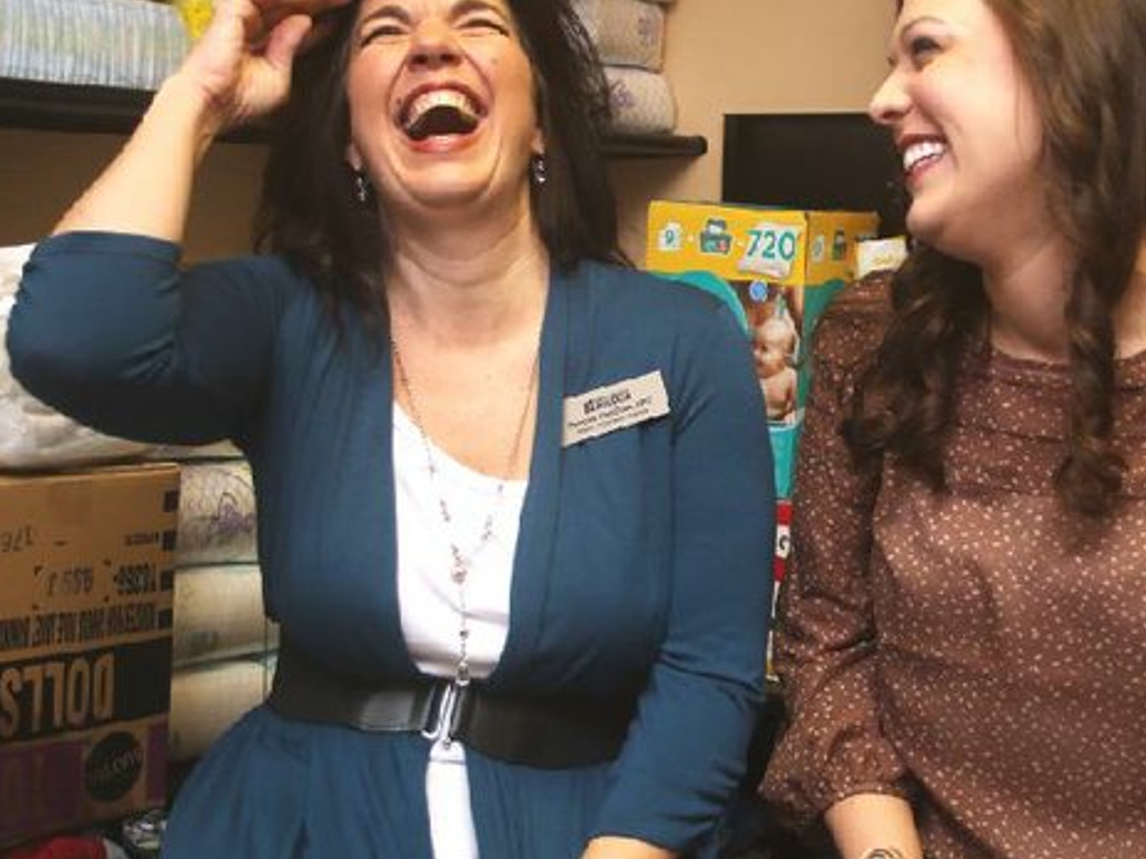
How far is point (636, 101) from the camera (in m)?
3.007
